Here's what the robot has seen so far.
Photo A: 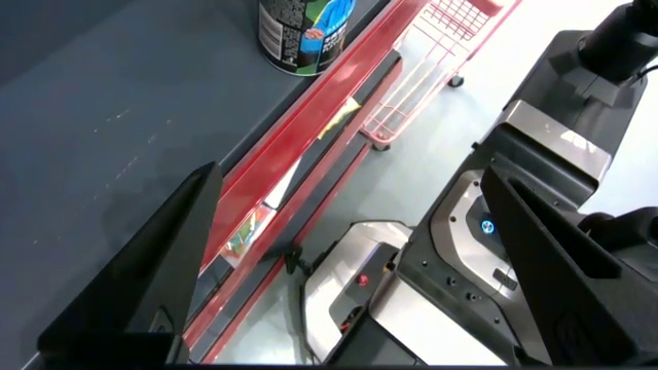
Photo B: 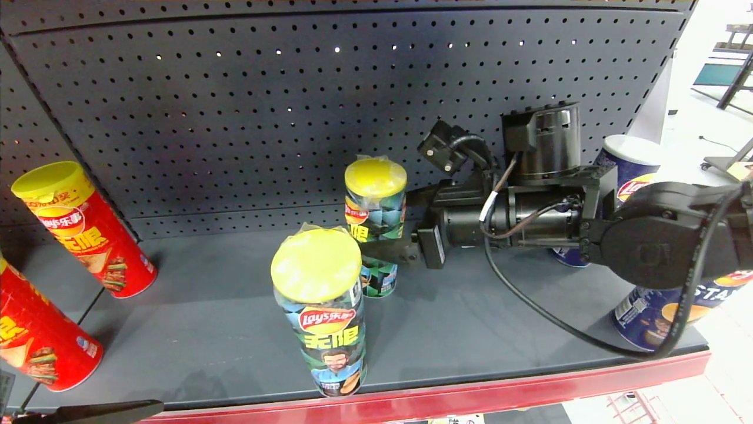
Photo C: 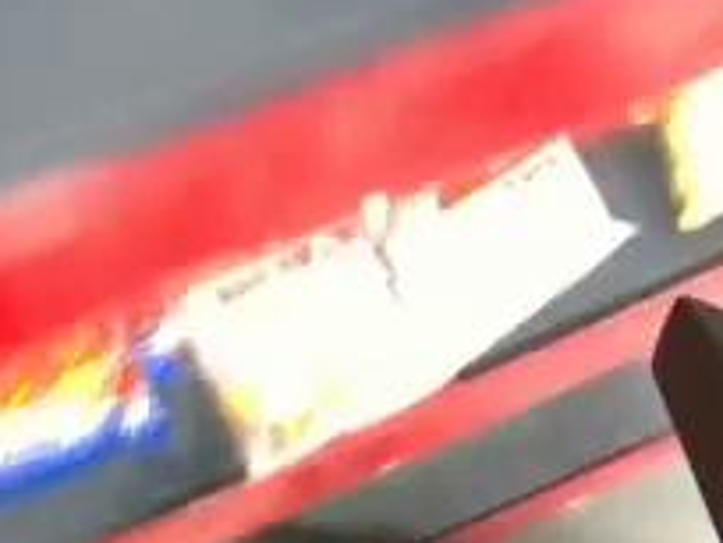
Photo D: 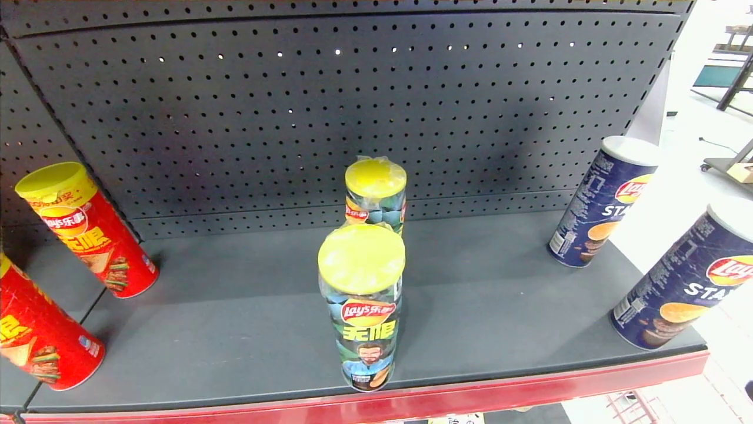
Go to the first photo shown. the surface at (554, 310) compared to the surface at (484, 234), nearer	the surface at (554, 310)
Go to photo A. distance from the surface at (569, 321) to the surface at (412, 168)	52 inches
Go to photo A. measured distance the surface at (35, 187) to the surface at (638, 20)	25 inches
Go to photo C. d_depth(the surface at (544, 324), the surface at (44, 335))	18 inches
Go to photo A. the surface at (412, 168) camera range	54 inches
